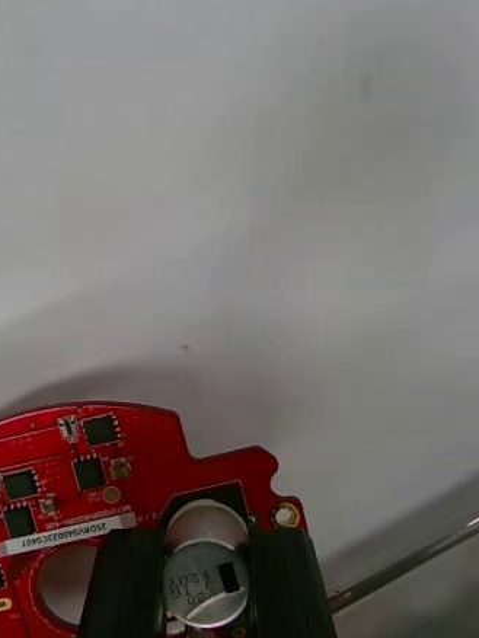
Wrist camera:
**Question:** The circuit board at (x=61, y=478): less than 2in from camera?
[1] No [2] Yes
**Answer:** [1]

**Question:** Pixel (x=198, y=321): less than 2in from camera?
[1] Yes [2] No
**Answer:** [2]

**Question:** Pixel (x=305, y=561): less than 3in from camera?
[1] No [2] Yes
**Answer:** [1]

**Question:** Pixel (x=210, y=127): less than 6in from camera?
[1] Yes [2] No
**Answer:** [1]

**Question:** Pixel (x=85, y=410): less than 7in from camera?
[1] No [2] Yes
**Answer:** [2]

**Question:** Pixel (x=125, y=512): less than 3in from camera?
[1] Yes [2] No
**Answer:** [2]

